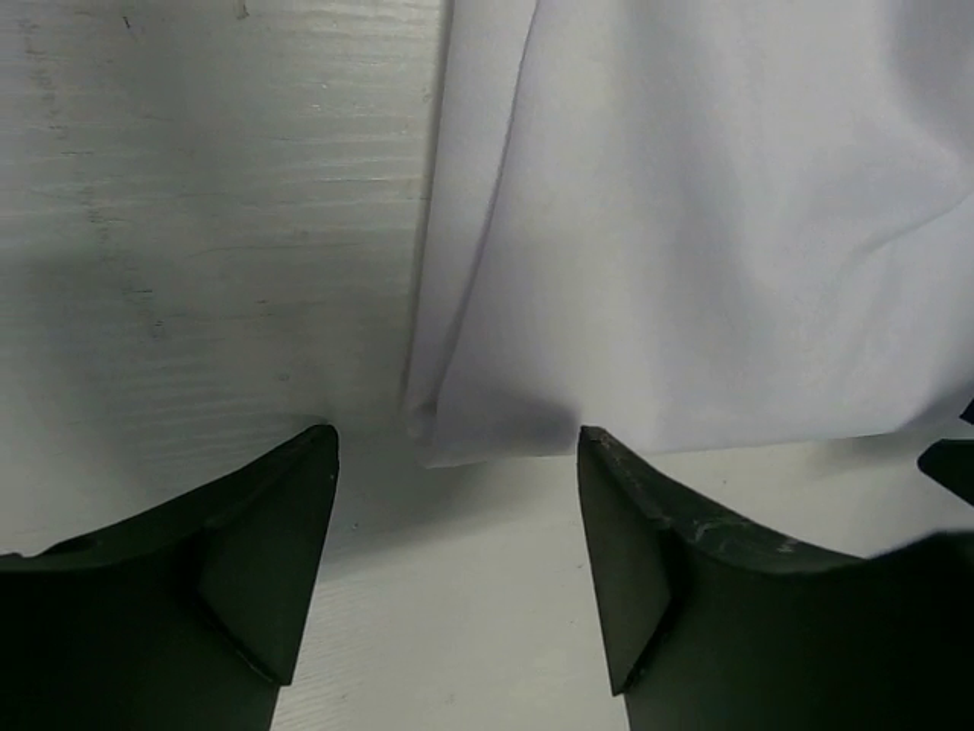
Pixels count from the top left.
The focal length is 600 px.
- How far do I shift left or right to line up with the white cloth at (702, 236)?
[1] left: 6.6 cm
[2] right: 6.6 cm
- [2] right: 6.6 cm
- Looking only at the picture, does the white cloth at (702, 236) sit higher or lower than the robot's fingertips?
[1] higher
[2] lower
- [1] higher
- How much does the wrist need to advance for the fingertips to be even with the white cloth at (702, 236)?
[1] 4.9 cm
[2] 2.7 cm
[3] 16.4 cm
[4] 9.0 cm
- [1] 4.9 cm
